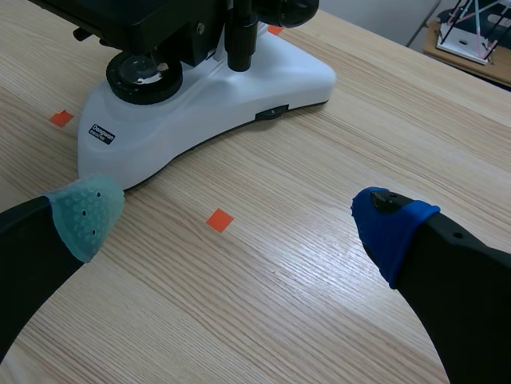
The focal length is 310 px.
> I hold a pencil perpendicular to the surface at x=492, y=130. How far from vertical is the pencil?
0°
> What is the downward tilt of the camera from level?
61°
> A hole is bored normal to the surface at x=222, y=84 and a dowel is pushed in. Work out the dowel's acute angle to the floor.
65°
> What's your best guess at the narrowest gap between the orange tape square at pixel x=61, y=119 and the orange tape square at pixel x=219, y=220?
196 millimeters
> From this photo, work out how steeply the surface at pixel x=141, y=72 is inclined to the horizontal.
3°
